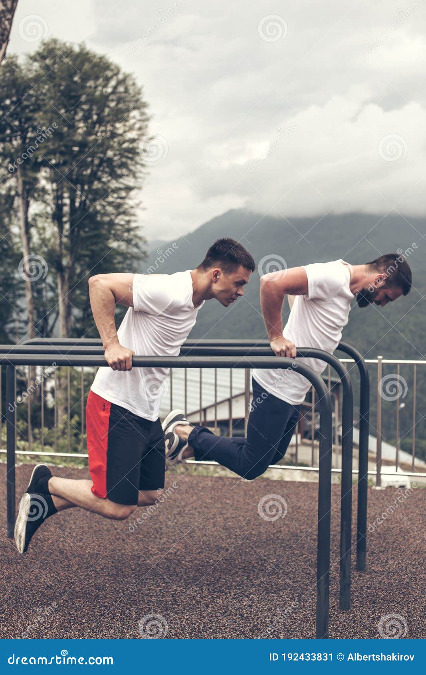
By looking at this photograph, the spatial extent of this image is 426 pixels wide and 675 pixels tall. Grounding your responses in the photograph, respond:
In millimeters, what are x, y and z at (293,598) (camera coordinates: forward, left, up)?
(2930, -387, -1255)

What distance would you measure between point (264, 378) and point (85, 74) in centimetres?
2808

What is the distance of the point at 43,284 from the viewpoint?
26.2m

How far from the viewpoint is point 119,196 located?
2728 cm

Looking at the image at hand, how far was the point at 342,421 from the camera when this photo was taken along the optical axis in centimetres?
285

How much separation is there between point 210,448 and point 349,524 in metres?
0.83

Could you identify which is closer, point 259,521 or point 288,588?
point 288,588

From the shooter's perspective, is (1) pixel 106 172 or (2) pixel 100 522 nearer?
(2) pixel 100 522

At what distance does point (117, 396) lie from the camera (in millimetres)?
2770

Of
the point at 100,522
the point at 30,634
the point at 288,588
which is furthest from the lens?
the point at 100,522

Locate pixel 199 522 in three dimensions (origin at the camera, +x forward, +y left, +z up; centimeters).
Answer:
(406, 9, -123)

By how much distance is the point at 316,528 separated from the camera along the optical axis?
157 inches

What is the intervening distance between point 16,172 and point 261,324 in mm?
37449

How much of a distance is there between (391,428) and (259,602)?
65.7 m

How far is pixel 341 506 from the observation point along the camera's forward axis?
286 centimetres

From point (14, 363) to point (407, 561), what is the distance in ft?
7.92

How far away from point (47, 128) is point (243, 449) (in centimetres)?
2522

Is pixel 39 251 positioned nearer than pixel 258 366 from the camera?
No

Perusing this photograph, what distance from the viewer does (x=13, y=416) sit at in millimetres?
3576

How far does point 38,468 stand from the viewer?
10.1ft

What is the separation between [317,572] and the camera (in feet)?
8.15

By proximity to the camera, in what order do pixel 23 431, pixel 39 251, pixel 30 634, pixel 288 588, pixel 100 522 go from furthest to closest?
pixel 39 251, pixel 23 431, pixel 100 522, pixel 288 588, pixel 30 634

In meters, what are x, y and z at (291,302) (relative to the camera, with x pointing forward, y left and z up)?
(3.34, -0.43, 0.19)
